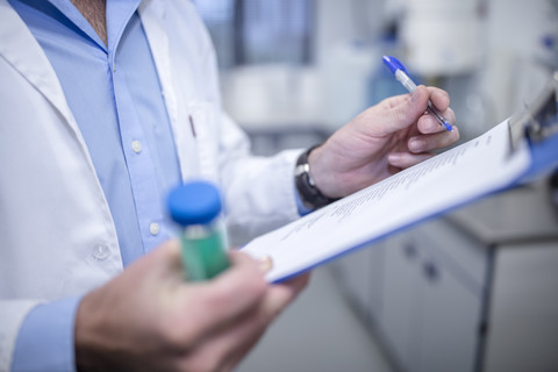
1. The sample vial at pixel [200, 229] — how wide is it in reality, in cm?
I'd estimate 2.6 cm.
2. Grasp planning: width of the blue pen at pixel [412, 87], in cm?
I'd say 0.9 cm.
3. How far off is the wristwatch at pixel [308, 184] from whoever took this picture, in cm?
Depth: 65.5 cm.
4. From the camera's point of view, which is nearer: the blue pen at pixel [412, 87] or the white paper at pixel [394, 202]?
The white paper, it seems.
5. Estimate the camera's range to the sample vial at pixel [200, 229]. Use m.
Maybe 0.333 m.
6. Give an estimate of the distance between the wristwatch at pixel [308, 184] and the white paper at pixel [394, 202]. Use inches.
roughly 9.8 in
